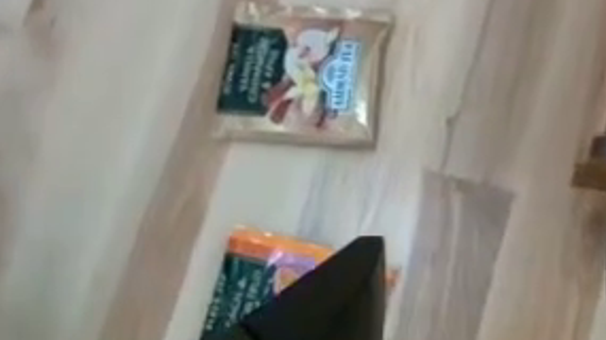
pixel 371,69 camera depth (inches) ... 12.0
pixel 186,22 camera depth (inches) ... 13.6
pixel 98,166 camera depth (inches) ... 13.6
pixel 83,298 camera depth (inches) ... 13.2
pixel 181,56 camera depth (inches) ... 13.5
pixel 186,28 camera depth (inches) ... 13.6
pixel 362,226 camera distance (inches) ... 11.7
